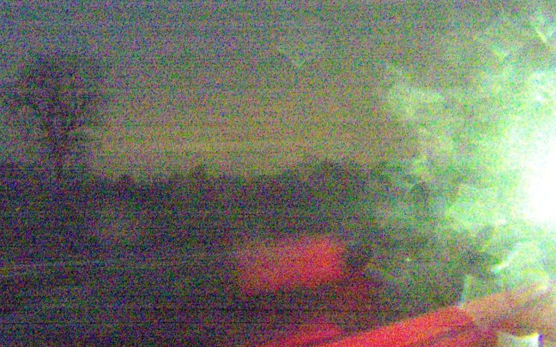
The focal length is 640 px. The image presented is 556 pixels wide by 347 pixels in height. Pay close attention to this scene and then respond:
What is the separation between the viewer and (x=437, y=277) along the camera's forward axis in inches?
358

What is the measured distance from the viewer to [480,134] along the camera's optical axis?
6290 centimetres

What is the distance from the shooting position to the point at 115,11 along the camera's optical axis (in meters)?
1.96

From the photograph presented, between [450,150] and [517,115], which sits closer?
[517,115]

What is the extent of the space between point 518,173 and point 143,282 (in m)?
59.3

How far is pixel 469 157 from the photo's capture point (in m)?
69.9

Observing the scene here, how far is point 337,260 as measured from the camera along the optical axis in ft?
33.3

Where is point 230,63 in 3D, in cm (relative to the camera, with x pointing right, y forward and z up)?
(-18, 232, 38)

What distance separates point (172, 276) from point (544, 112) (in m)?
58.0

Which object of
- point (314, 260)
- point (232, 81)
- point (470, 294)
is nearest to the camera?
point (232, 81)

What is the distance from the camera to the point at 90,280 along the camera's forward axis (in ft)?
28.4

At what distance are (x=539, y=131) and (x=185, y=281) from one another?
2344 inches

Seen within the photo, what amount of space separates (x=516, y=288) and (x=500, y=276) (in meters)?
0.87

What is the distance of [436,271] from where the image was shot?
10218 mm

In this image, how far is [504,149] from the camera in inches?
2398

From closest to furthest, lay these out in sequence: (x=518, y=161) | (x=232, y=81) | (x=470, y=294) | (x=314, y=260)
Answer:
(x=232, y=81)
(x=470, y=294)
(x=314, y=260)
(x=518, y=161)

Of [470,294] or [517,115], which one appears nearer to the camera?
[470,294]

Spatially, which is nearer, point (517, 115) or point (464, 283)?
point (464, 283)

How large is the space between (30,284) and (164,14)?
286 inches

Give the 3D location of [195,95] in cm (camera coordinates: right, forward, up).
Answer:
(-33, 253, 30)

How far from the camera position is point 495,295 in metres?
9.54

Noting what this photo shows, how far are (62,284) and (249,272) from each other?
2.85 m

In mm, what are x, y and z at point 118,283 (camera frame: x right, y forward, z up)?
(-2198, 8621, -1459)
